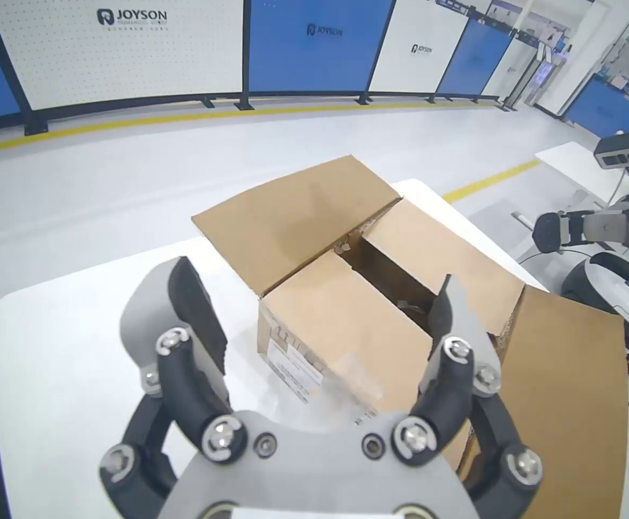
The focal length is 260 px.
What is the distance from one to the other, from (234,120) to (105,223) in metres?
1.373

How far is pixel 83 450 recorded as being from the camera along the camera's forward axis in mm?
271

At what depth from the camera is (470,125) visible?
339.7 centimetres

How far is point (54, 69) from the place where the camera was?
4.776 ft

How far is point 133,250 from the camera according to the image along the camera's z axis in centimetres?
118.9

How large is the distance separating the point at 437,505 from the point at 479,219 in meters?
2.301

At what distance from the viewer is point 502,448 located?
0.062m

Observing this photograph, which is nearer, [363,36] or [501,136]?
[363,36]

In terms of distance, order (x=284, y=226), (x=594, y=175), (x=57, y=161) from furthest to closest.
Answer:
(x=57, y=161), (x=594, y=175), (x=284, y=226)

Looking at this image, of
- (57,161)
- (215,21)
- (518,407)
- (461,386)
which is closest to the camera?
(461,386)

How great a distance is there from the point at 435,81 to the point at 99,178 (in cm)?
383.9

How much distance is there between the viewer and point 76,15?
4.368 feet

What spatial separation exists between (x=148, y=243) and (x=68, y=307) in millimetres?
978

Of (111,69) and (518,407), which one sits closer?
(518,407)

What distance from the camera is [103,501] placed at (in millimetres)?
248

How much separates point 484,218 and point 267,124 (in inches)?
77.05

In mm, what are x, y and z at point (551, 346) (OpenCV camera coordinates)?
(266, 98, 265)

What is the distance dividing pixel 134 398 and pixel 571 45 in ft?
21.518

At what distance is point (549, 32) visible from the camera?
366.4 cm

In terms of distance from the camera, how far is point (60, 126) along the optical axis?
164.2cm

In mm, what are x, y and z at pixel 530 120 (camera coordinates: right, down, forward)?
(3888, -2513, 4326)

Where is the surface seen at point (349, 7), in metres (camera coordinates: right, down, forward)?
(0.284, -2.136, 2.083)

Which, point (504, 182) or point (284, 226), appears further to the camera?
point (504, 182)
